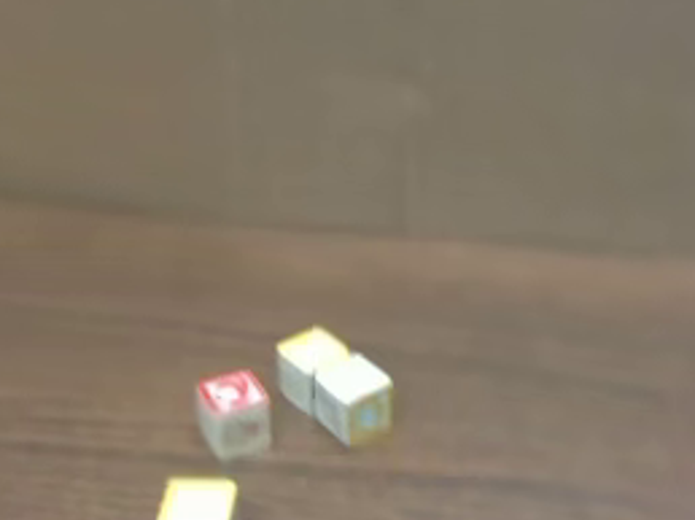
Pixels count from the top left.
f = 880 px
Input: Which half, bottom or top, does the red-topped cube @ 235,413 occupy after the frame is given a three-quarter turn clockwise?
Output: Bottom
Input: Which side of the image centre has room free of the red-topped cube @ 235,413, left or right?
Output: Right
